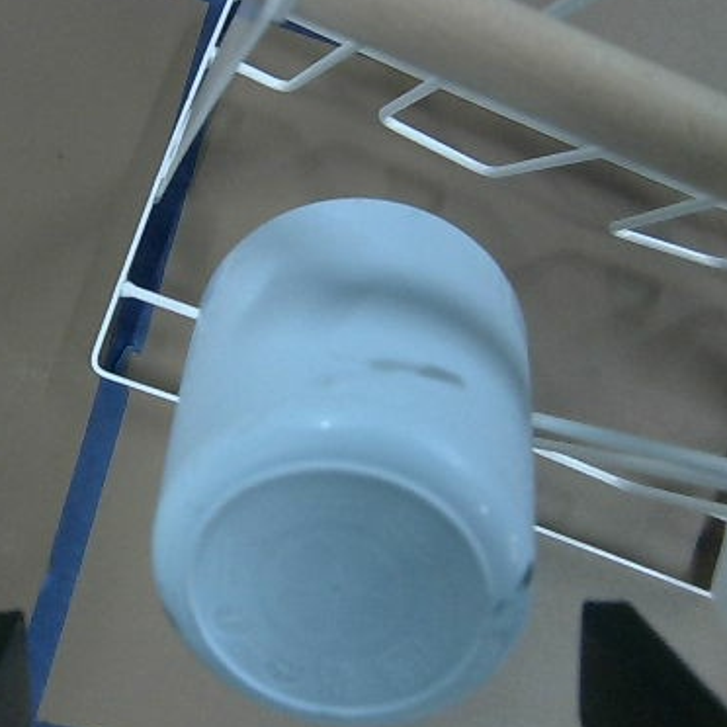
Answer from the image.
Prompt: Reading the photo row by row from the top, which of the light-blue IKEA cup near [354, 477] or the wooden dowel near [542, 26] would you reach first?
a: the wooden dowel
b: the light-blue IKEA cup
Response: a

Prompt: A curtain drawn sideways across the camera's view hides the wooden dowel near [542, 26] sooner than the light-blue IKEA cup near [354, 477]. Was it drawn from the left or right?
a: right
b: left
Response: a

Prompt: Suppose the wooden dowel near [542, 26] gets carried past the light-blue IKEA cup near [354, 477] to its far side. Would it go right or left across the image?
a: right
b: left
Response: b

